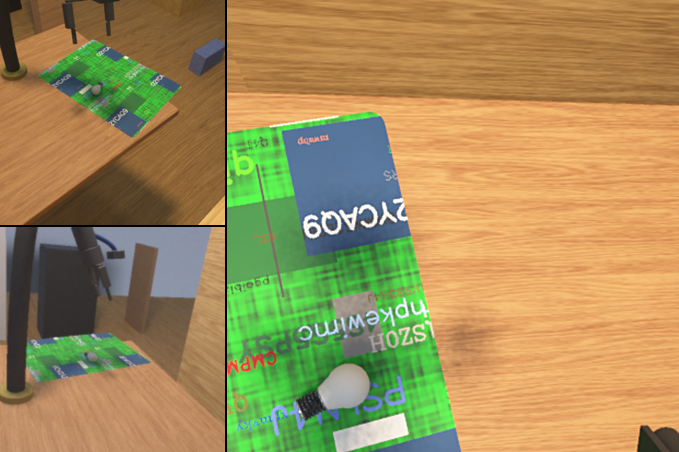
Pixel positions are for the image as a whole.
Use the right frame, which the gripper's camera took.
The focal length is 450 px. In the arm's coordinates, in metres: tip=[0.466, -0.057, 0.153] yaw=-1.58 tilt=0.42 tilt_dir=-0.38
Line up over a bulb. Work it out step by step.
Bulb: pixel (337, 392)
Where the gripper would land: (376, 368)
Gap right in the picture ≈ -0.029 m
Gap up in the picture ≈ -0.013 m
Picture right, in the arm's axes = (cos(yaw), sin(yaw)) = (cos(-1.58), sin(-1.58)) = (-0.009, -1.000)
Picture up, in the arm's axes = (-sin(yaw), cos(yaw)) = (1.000, -0.009)
Move = gap right × picture right + gap up × picture up = -0.029 × (-0.009, -1.000) + (-0.013) × (1.000, -0.009) = (-0.013, 0.029) m
Goal = tip + move = (0.466, -0.057) + (-0.013, 0.029) = (0.453, -0.028) m
Distance to move = √((-0.013)² + 0.029²) = 0.032 m
Already lined up (within 0.02 m)? 0.032 ≥ 0.02, so no
